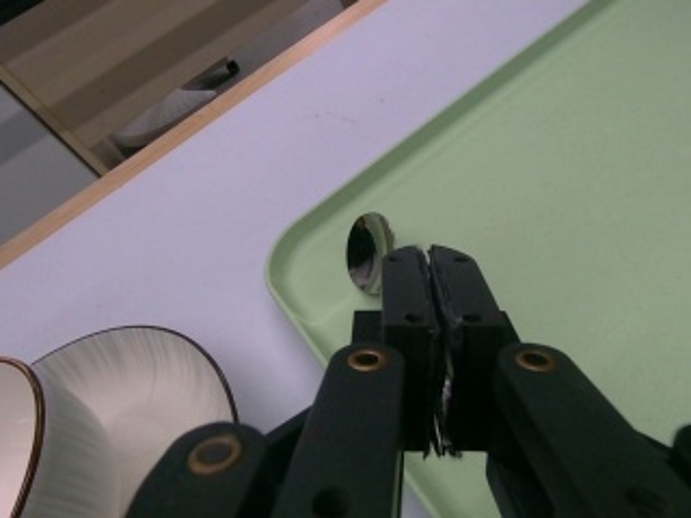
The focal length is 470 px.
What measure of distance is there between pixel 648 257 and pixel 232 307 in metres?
0.196

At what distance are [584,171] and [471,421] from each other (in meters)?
0.174

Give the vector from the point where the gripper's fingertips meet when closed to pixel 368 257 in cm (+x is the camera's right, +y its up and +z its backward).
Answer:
(-0.7, 0.8, -9.6)

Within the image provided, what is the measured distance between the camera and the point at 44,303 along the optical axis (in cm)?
32.9

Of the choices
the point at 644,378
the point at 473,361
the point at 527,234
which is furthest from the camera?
the point at 527,234

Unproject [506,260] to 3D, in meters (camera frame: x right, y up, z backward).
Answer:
(0.070, 0.000, -0.200)

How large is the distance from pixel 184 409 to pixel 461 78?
25.4cm

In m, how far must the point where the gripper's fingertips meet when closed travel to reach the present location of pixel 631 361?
0.095

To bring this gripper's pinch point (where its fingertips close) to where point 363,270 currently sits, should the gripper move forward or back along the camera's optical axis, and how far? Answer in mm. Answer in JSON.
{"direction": "forward", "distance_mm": 98}

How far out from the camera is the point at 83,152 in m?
1.273

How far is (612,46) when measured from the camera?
0.262m

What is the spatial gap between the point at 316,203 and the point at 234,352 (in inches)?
3.50

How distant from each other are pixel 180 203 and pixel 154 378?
15.4 cm

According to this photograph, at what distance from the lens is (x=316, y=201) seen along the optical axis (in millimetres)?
281

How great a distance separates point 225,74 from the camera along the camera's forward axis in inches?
78.75

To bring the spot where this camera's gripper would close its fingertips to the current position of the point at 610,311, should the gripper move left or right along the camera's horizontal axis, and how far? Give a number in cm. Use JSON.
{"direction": "right", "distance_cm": 8.1}

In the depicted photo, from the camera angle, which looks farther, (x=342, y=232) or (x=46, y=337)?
(x=46, y=337)

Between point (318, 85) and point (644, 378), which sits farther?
point (318, 85)

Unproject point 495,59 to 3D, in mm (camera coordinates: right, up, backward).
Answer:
(100, 132, -303)

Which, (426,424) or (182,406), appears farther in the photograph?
(182,406)

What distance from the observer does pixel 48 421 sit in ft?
0.479

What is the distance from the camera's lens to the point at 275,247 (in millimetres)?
247

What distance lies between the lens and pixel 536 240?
0.200 m

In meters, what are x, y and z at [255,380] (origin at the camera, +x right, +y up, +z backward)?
(-0.040, -0.055, -0.215)

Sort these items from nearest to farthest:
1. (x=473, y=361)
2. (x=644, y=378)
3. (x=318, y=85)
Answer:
(x=473, y=361)
(x=644, y=378)
(x=318, y=85)

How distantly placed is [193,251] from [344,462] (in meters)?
0.264

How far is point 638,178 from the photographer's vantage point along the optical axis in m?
0.198
